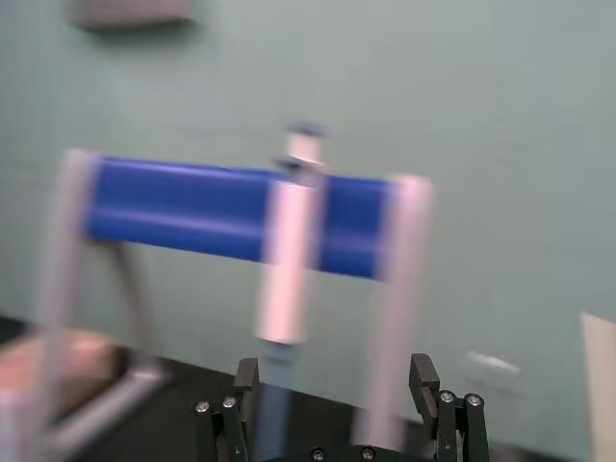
Of the surface at (x=367, y=145) and the surface at (x=136, y=277), the one farther from the camera is the surface at (x=367, y=145).
Seen from the camera, the surface at (x=449, y=60) lies at a depth of 54.9 centimetres.
The picture puts the surface at (x=359, y=391) at a depth of 71.9 centimetres.
Of the surface at (x=273, y=97) and the surface at (x=465, y=131), the camera is farther from the surface at (x=273, y=97).
The scene depth at the surface at (x=526, y=385) is 60.6 centimetres.
The estimated distance from the surface at (x=136, y=277) to the surface at (x=449, y=60) is 51.2 centimetres.
